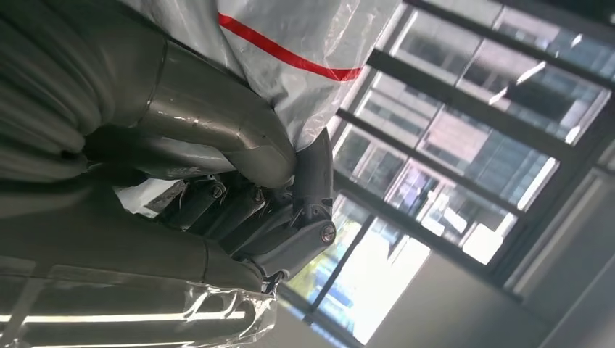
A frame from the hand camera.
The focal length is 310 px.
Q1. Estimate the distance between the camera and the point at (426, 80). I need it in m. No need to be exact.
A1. roughly 2.9 metres

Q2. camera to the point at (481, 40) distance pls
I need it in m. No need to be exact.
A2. roughly 2.9 metres

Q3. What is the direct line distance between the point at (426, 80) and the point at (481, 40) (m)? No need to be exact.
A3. roughly 0.6 metres

